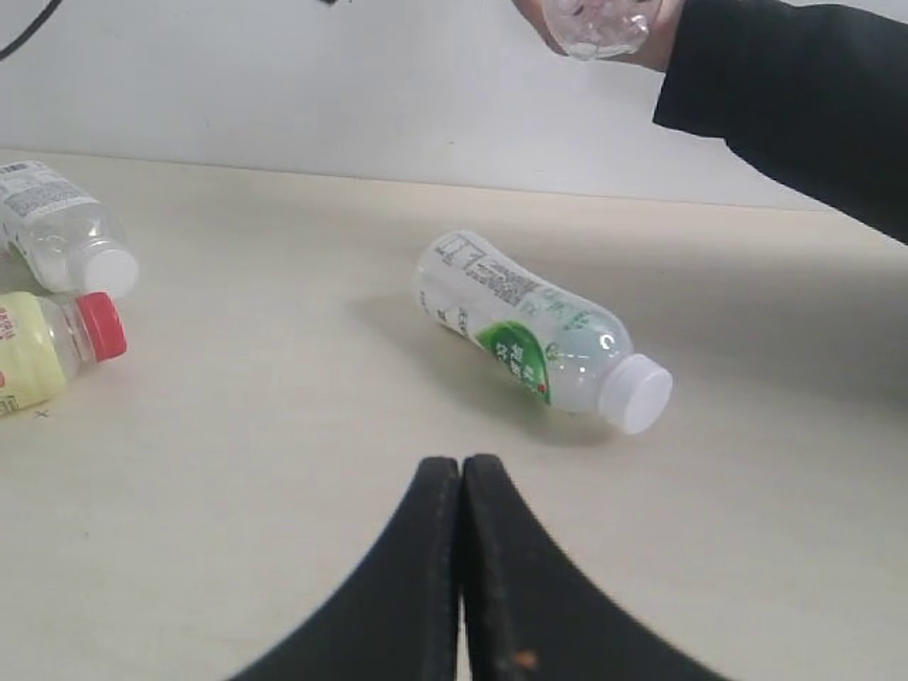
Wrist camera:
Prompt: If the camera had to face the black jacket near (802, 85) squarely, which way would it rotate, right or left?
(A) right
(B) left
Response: A

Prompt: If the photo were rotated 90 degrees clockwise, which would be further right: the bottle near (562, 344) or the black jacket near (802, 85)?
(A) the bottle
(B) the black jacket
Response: B

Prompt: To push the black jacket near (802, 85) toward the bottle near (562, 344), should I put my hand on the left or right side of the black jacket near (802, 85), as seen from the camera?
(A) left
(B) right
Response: B

